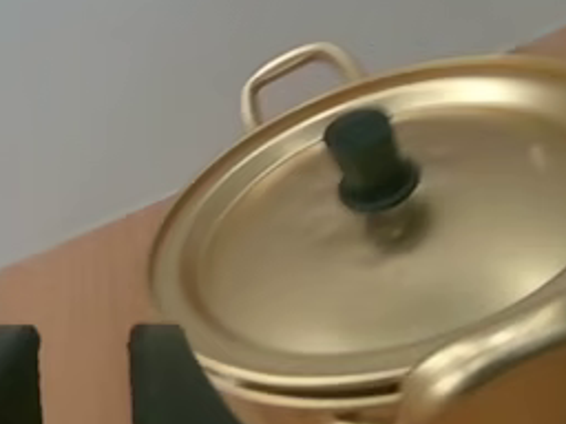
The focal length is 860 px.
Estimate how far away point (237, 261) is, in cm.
30.8
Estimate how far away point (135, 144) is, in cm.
48.8
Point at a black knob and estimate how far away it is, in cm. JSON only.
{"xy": [379, 175], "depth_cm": 29.2}
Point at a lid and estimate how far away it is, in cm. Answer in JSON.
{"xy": [434, 197], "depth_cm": 29.8}
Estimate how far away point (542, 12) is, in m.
0.48
